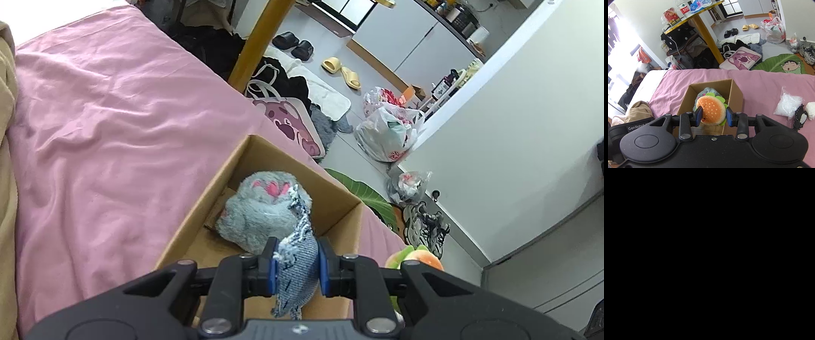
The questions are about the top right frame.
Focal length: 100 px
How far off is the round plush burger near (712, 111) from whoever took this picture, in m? Roughly 0.125 m
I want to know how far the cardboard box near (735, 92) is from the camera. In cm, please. Roughly 22.4 cm
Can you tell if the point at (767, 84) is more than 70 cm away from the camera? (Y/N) N
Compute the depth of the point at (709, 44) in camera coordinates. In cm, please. Roughly 84.1 cm
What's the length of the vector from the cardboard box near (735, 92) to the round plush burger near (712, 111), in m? Roughly 0.114 m
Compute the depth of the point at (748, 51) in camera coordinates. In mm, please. Roughly 931 mm
